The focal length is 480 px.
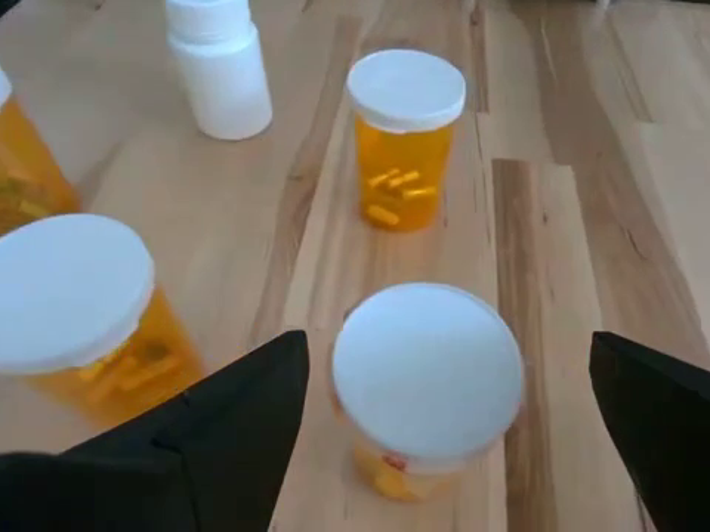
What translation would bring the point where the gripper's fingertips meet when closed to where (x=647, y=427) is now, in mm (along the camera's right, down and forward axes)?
(29, 10, -27)

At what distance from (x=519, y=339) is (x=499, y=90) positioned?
0.17m

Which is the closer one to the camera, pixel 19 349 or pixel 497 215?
pixel 19 349

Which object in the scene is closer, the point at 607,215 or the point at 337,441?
the point at 337,441

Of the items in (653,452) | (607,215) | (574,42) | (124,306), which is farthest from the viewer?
(574,42)

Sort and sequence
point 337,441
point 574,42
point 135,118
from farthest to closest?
point 574,42 → point 135,118 → point 337,441

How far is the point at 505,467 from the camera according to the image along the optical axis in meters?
0.16

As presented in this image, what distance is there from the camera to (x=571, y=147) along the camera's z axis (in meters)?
0.26

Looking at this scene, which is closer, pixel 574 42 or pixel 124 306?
pixel 124 306

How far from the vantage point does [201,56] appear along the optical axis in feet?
0.74

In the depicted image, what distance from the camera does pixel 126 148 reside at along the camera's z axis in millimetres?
259

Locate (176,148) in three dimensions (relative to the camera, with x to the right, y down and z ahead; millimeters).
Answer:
(-91, -61, 259)

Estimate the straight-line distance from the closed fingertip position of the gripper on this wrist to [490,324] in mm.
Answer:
16

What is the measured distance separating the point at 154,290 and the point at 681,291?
0.21m

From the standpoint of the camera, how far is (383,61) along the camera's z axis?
187 millimetres

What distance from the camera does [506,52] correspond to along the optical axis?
12.42 inches

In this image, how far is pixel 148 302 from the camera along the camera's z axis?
0.13 m

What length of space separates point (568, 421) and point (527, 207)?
0.11m

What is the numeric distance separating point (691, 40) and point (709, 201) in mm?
178

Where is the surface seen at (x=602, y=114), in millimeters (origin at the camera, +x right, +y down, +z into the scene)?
(150, -92, 275)

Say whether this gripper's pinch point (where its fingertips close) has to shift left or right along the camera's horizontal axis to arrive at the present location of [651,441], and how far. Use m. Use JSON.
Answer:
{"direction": "right", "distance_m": 0.029}

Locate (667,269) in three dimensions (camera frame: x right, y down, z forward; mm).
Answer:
(145, 2, 206)

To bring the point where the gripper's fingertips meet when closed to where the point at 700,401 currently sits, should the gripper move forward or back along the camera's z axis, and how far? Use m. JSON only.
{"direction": "back", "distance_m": 0.041}

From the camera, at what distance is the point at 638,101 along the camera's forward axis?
0.28 m

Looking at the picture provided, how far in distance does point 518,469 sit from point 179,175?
0.663 ft

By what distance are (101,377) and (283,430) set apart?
6.7 centimetres

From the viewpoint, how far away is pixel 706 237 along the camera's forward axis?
21.7 centimetres
